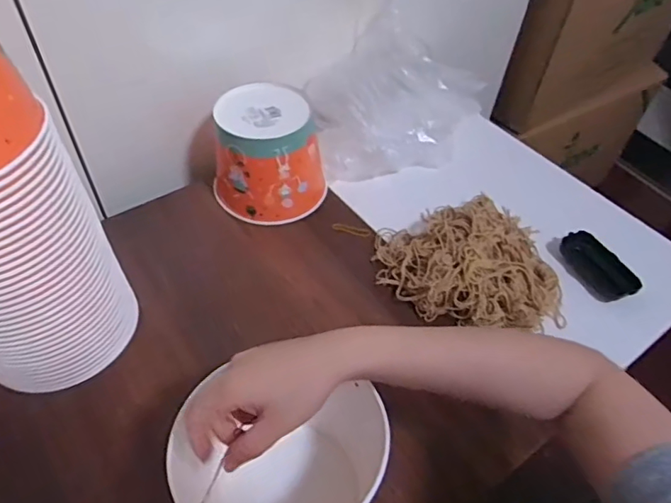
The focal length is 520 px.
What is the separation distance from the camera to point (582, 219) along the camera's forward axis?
2.815 ft

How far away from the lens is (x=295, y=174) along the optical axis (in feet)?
2.29

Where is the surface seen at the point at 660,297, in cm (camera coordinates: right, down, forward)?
(52.1, 7.3, 82.1)

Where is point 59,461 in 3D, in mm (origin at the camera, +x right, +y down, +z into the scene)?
(-269, 205, 519)

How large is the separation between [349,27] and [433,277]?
44.7 cm

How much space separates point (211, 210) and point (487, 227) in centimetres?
38.6

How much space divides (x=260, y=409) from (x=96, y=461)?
26.9cm

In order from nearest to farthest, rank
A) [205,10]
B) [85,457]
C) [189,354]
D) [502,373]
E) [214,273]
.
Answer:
[502,373] < [85,457] < [189,354] < [214,273] < [205,10]

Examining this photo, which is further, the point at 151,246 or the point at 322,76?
the point at 322,76

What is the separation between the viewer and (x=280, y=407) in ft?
1.14

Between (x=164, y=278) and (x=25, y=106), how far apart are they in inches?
11.72

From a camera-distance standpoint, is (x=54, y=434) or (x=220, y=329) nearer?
(x=54, y=434)

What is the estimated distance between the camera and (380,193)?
1.00 m

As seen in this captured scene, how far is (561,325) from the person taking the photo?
2.168ft

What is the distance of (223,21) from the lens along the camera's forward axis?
824 millimetres

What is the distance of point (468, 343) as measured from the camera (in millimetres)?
392

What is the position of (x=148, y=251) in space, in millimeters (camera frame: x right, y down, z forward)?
(-246, 0, 697)

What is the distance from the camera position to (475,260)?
0.62 m

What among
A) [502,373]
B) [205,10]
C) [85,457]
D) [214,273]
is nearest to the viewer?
[502,373]

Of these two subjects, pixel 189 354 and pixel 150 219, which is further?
pixel 150 219

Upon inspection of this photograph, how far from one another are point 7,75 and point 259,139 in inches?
11.61

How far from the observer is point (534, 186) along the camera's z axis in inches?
34.82

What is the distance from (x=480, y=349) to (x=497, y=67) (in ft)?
3.32
